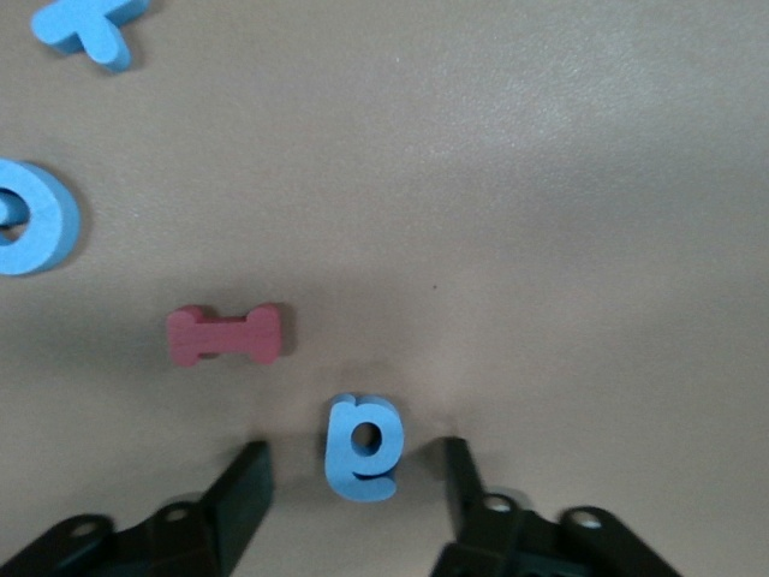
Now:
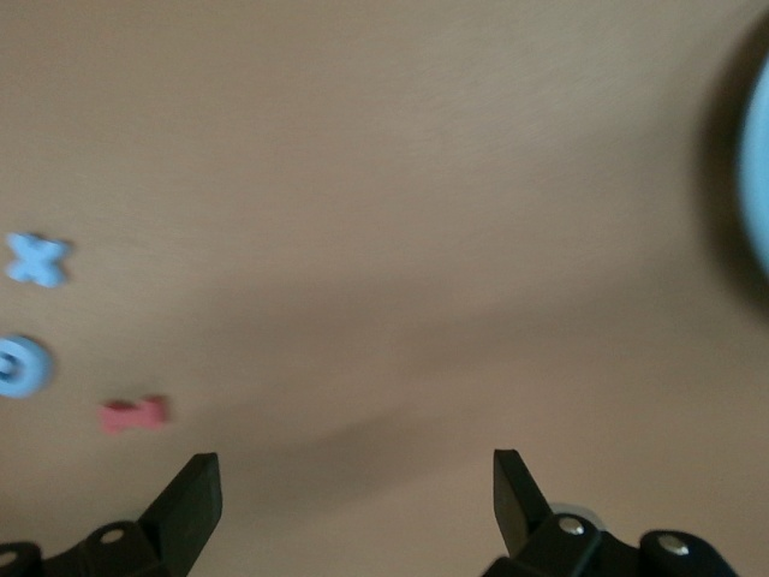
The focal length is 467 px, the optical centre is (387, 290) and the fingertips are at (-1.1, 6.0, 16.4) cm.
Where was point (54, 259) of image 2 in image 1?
[123, 15]
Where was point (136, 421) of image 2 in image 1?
[235, 344]
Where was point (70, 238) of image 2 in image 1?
out of view
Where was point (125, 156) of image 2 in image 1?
out of view
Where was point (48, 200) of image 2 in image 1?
out of view
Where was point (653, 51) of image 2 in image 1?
out of view
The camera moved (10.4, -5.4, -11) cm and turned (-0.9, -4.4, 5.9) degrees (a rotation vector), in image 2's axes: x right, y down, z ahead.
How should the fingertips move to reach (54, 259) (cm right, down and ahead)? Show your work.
Same point in image 1: (123, 15)
Lens distortion: small
Corrected for the turn = (123, 15) rotated by (0.9, 4.4, -5.9) degrees = (140, 43)
Shift in y = 43 - 259 = -216 px
Pixels from centre = 43 - 290 = -247 px
Depth = (focal length × move down - pixels from centre × move ahead) / shift = (467 × (-5.4) - (-247) × (-11)) / (-216) = (-2521.8 - 2717) / (-216) = -5238.8 / (-216) = 24.3 cm
Right of the camera ≈ -17.6 cm
Down from the camera ≈ -1.6 cm
Offset = (right, down, depth) - fingertips = (-17.6, -1.6, 24.3) - (-1.1, 6.0, 16.4) = (-16.5, -7.6, 7.9) cm
If I closed now, would that point be between the fingertips? no
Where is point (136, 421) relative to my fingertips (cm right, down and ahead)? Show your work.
Same point in image 1: (235, 344)
Lens distortion: small
Corrected for the turn = (235, 344) rotated by (0.9, 4.4, -5.9) degrees = (280, 349)
Shift in x = 280 - 136 = 144 px
Pixels from centre = 280 - 387 = -107 px
Depth = (focal length × move right - pixels from centre × move ahead) / shift = (467 × 10.4 - (-107) × (-11)) / 144 = (4856.8 - 1177) / 144 = 3679.8 / 144 = 25.6 cm
Right of the camera ≈ -13.9 cm
Down from the camera ≈ 7.3 cm
Offset = (right, down, depth) - fingertips = (-13.9, 7.3, 25.6) - (-1.1, 6.0, 16.4) = (-12.8, 1.3, 9.2) cm
If I closed now, would that point be between the fingertips? no
